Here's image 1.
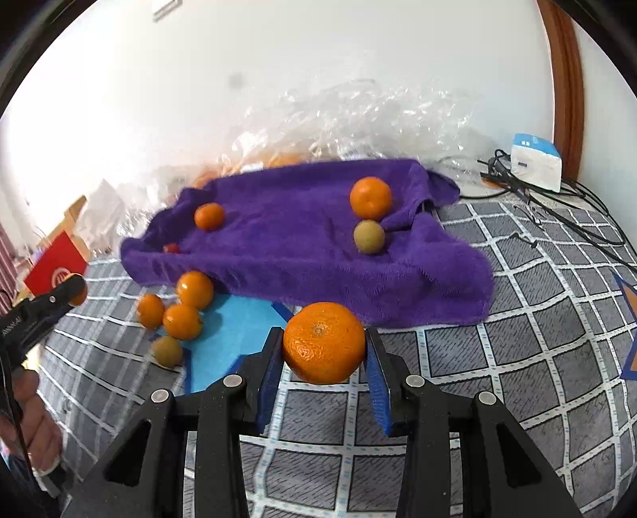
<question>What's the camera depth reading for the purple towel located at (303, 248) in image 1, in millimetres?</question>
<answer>232 millimetres</answer>
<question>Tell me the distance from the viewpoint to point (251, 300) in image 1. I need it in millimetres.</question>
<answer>200 millimetres</answer>
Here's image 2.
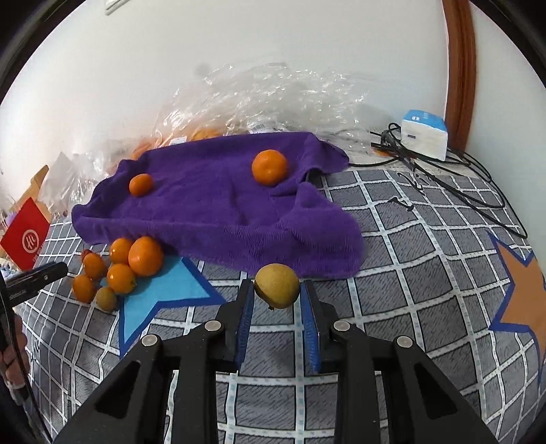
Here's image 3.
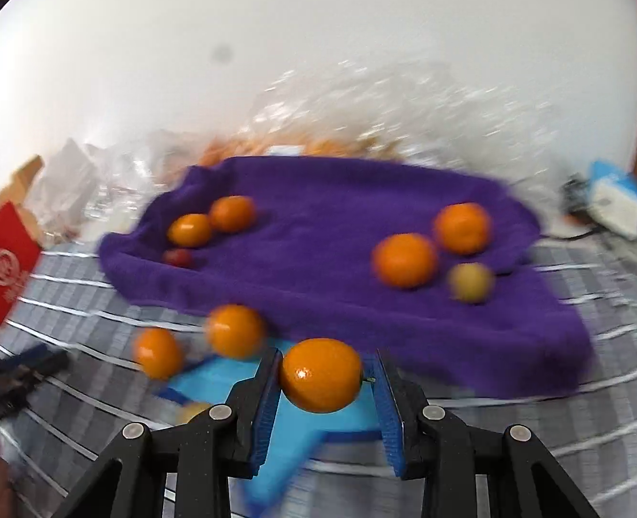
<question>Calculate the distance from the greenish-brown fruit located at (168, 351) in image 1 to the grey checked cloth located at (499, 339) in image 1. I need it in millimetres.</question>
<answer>235 millimetres</answer>
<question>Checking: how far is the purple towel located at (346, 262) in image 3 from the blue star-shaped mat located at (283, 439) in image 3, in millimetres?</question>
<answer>140 millimetres</answer>
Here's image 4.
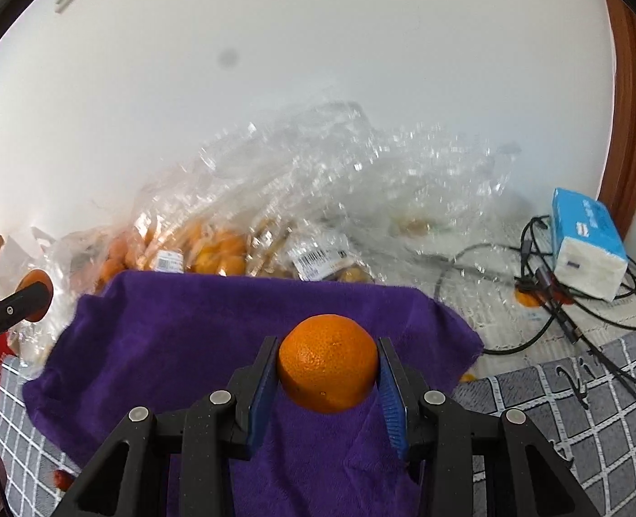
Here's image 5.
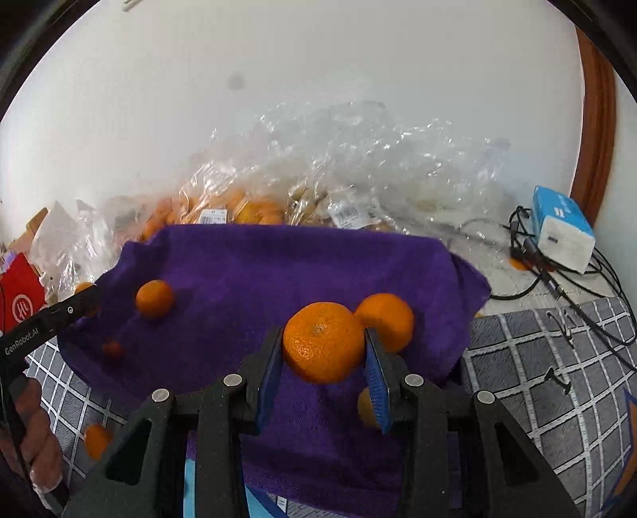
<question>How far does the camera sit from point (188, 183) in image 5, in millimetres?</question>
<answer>304 millimetres</answer>
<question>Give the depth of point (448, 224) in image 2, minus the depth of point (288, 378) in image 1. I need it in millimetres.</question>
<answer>33 millimetres</answer>
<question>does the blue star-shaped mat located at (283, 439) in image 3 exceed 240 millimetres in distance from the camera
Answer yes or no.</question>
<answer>no</answer>
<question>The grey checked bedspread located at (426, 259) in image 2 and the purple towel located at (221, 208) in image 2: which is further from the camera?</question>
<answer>the purple towel</answer>
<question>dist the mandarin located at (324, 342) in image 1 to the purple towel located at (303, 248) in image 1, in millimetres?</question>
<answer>142 millimetres</answer>
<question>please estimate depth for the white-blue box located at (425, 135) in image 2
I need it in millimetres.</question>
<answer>263 millimetres</answer>
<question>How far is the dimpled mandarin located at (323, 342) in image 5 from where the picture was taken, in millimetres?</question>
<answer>100 millimetres</answer>
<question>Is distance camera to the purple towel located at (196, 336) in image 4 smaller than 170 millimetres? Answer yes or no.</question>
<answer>no</answer>
